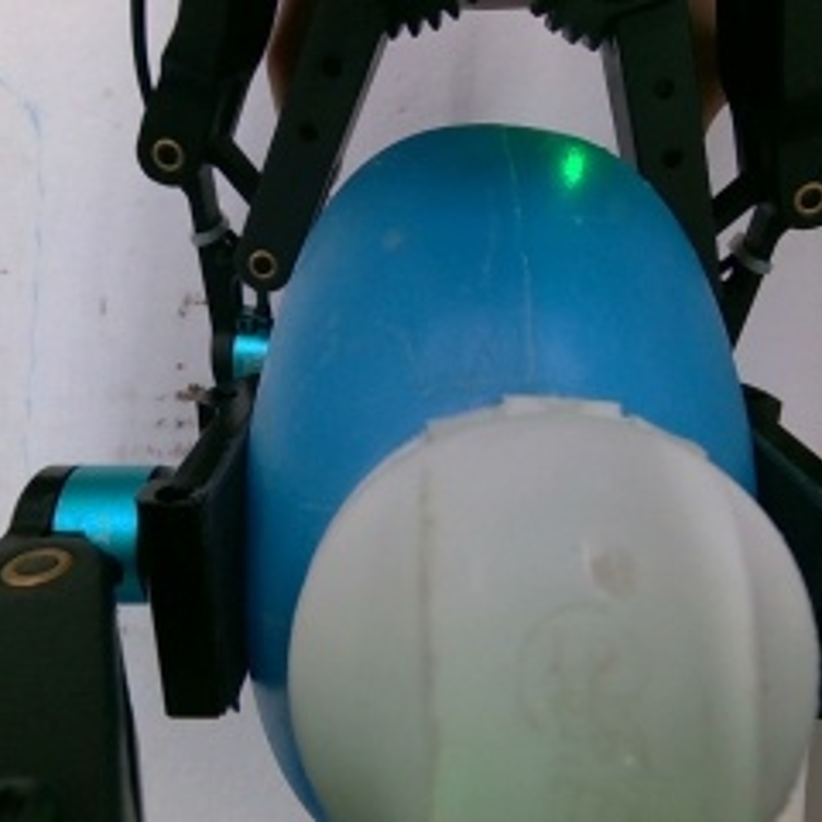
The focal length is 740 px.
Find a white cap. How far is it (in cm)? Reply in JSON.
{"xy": [553, 666], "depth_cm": 5.3}
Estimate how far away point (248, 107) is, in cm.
27.2
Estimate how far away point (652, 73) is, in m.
0.109
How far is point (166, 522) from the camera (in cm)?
7.6
